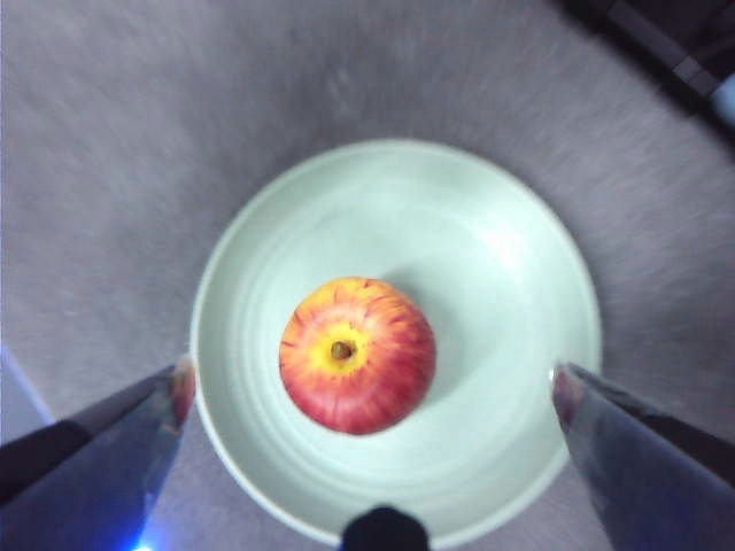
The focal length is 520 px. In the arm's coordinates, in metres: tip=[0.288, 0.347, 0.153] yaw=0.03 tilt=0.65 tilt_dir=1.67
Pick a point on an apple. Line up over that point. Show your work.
Apple: at (358, 349)
Going straight down, the gripper lands at: (383, 389)
Gap right in the image ≈ -0.010 m
Gap up in the image ≈ 0.015 m
Image right, in the arm's axes = (cos(yaw), sin(yaw)) = (cos(0.03), sin(0.03)) = (1.000, 0.030)
Image up, in the arm's axes = (-sin(yaw), cos(yaw)) = (-0.030, 1.000)
Move = gap right × image right + gap up × image up = -0.010 × (1.000, 0.030) + 0.015 × (-0.030, 1.000) = (-0.010, 0.015) m
Goal = tip + move = (0.288, 0.347) + (-0.010, 0.015) = (0.278, 0.362) m
Distance to move = √((-0.010)² + 0.015²) = 0.018 m
Already lined up (within 0.02 m)? 0.018 < 0.02, so yes
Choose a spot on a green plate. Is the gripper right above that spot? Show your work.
Green plate: at (427, 218)
Going straight down, the gripper lands at: (383, 389)
Gap right in the image ≈ 0.022 m
Gap up in the image ≈ 0.094 m
Image right, in the arm's axes = (cos(yaw), sin(yaw)) = (cos(0.03), sin(0.03)) = (1.000, 0.030)
Image up, in the arm's axes = (-sin(yaw), cos(yaw)) = (-0.030, 1.000)
Move = gap right × image right + gap up × image up = 0.022 × (1.000, 0.030) + 0.094 × (-0.030, 1.000) = (0.019, 0.095) m
Goal = tip + move = (0.288, 0.347) + (0.019, 0.095) = (0.307, 0.442) m
Distance to move = √(0.019² + 0.095²) = 0.097 m
Lined up (within 0.02 m)? 0.097 ≥ 0.02, so no
